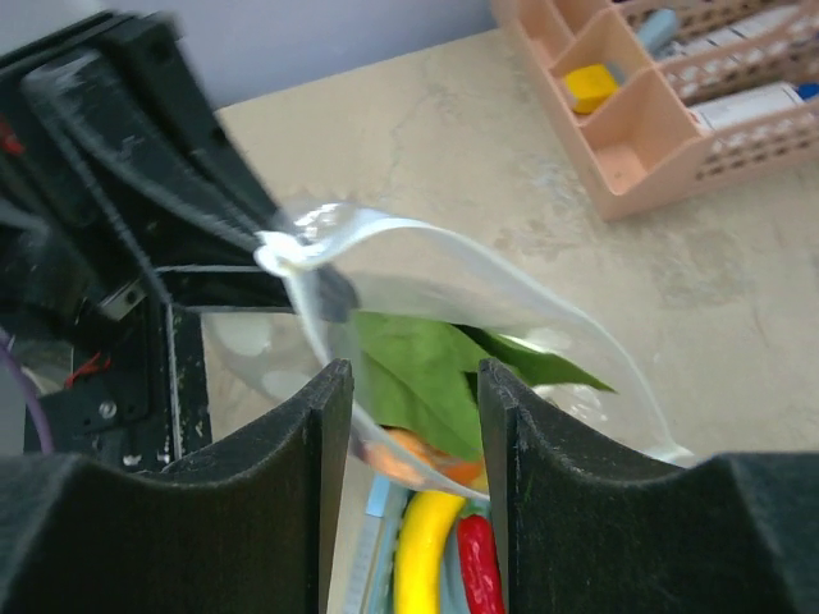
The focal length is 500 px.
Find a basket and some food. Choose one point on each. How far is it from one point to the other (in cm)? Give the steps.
Basket: pixel (641, 154), depth ≈ 47.4 cm
Food: pixel (430, 514), depth ≈ 34.5 cm
Offset across the image ≈ 35.5 cm
Depth offset = 47.4 − 34.5 = 12.9 cm
Total distance = √(offset across the image² + depth offset²) = √(35.5² + 12.9²) = 37.8 cm
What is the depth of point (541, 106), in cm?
52.6
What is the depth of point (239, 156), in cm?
18.8
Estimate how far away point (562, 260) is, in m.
0.46
